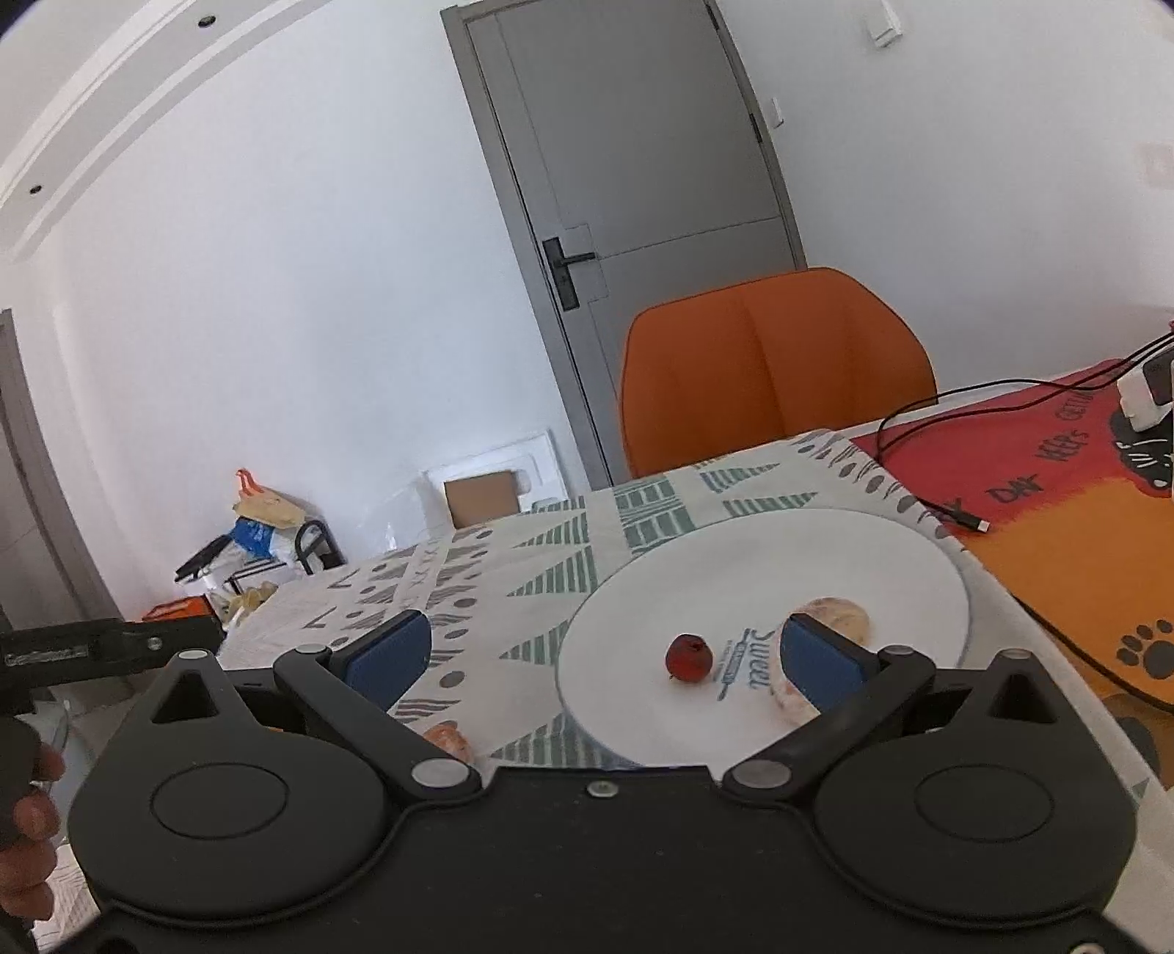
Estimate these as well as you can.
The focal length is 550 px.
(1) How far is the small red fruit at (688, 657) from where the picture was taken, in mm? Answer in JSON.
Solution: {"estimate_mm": 267}
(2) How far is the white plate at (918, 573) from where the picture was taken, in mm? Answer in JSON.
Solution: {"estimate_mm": 249}
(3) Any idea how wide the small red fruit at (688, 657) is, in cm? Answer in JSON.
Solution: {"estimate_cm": 2.5}
